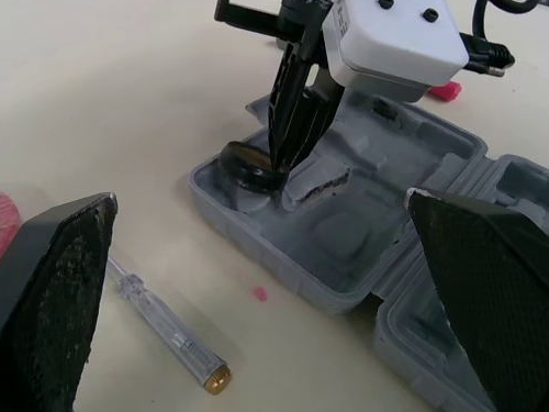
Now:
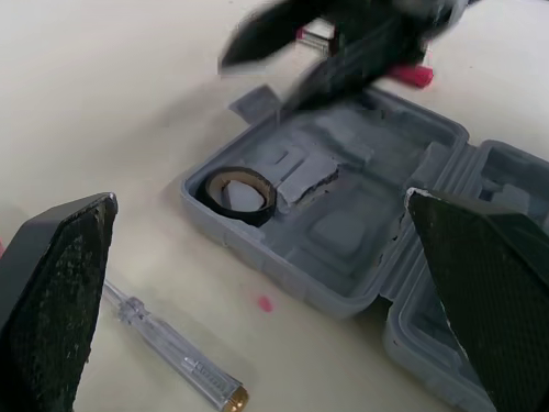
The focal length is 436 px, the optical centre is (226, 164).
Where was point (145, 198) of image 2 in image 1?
[157, 187]
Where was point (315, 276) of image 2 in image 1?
[311, 271]
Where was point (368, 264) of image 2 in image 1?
[366, 264]
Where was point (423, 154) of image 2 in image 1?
[438, 165]
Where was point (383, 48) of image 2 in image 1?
moved
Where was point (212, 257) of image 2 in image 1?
[214, 246]
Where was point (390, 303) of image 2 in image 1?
[381, 301]
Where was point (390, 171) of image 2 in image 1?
[401, 179]
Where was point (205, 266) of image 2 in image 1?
[206, 253]
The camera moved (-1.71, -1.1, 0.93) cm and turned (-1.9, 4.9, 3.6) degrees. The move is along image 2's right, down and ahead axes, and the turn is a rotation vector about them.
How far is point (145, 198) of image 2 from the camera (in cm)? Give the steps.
In image 1: (157, 187)
Lens distortion: small
With the camera's turn undone = (157, 187) rotated by (1.9, -4.9, -3.6) degrees = (119, 178)
Disparity in x = 119 − 145 = -26 px
Pixels from centre = 119 − 226 = -107 px
Depth = (focal length × move right − pixels from centre × move ahead) / disparity = (436 × (-1.71) − (-107) × 0.93) / (-26) = (-745.56 − (-99.51)) / (-26) = -646.05 / (-26) = 24.8 cm
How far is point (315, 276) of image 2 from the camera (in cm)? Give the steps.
In image 1: (311, 271)
Lens distortion: small
With the camera's turn undone = (311, 271) rotated by (1.9, -4.9, -3.6) degrees = (278, 250)
Disparity in x = 278 − 315 = -37 px
Pixels from centre = 278 − 226 = 52 px
Depth = (focal length × move right − pixels from centre × move ahead) / disparity = (436 × (-1.71) − 52 × 0.93) / (-37) = (-745.56 − 48.36) / (-37) = -793.92 / (-37) = 21.5 cm
